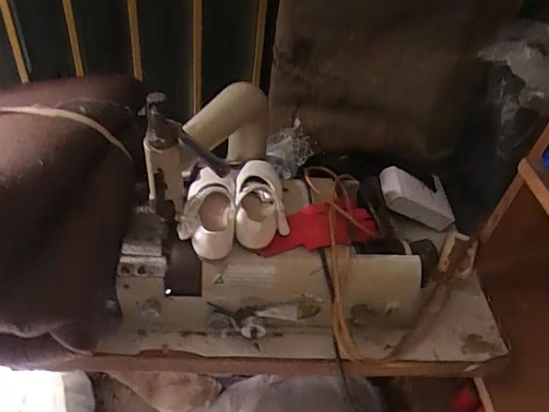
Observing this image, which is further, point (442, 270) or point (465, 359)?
point (442, 270)

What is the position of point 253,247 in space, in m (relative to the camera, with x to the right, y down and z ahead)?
(-0.031, 0.060, 0.653)

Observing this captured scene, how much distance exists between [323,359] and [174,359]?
23.2 cm

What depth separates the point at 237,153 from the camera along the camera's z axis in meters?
0.772

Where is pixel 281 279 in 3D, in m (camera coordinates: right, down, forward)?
(0.010, 0.109, 0.673)

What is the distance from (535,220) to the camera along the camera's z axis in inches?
31.00

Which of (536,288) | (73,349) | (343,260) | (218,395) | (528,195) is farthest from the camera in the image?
(218,395)

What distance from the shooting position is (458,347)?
2.395 ft

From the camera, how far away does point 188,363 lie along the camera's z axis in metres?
0.693

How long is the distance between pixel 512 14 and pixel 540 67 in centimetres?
24.3

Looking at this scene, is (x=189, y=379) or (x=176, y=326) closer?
(x=176, y=326)

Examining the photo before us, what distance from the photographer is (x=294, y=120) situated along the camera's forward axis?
0.923 meters

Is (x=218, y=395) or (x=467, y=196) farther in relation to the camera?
(x=218, y=395)

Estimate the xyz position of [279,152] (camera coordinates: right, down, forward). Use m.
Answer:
(0.008, -0.101, 0.861)

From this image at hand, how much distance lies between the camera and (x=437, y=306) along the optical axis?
794 millimetres

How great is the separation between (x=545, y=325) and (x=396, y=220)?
1.145 feet

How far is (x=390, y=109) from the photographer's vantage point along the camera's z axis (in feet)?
3.082

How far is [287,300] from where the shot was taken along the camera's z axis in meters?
0.682

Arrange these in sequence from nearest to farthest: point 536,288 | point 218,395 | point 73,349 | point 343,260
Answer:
point 73,349
point 343,260
point 536,288
point 218,395

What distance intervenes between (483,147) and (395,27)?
0.898 ft

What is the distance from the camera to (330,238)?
2.251 ft

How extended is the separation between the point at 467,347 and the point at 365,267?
22.3 centimetres

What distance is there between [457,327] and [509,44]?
45.7 centimetres
